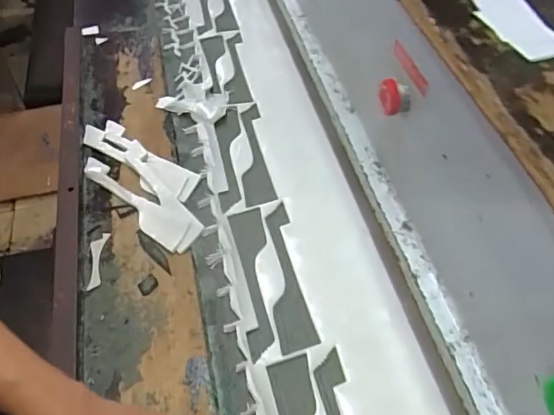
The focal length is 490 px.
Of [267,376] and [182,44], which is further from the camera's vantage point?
[182,44]

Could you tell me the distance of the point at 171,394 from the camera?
543 mm

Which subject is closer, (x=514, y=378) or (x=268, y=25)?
(x=514, y=378)

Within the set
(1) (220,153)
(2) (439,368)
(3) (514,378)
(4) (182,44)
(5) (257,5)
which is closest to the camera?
(3) (514,378)

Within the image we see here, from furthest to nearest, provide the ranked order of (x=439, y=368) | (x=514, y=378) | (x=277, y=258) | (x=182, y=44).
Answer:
(x=182, y=44) → (x=277, y=258) → (x=439, y=368) → (x=514, y=378)

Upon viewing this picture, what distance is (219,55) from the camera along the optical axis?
941 millimetres

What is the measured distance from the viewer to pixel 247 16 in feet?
3.492

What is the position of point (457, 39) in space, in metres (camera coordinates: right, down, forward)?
(0.153, -0.143, 0.423)

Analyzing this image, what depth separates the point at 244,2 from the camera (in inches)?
41.56

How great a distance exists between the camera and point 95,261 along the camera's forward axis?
0.652 meters

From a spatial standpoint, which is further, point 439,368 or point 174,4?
point 174,4

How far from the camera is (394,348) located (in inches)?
22.32

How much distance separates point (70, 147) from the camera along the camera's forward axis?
0.735 m

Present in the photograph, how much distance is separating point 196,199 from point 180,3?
0.563 m

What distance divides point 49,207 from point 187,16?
132.5 cm

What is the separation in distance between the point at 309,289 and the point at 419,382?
0.528 feet

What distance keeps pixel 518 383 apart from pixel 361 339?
0.175 meters

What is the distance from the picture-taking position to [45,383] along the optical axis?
1.299 feet

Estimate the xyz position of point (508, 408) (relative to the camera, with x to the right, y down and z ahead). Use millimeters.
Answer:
(203, 177, 441)

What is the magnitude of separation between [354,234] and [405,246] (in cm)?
8.2

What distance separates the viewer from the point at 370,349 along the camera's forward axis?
56.8 centimetres

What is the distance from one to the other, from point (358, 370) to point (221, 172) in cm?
34.0

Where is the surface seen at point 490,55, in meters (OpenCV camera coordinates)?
(0.174, -0.125, 0.408)
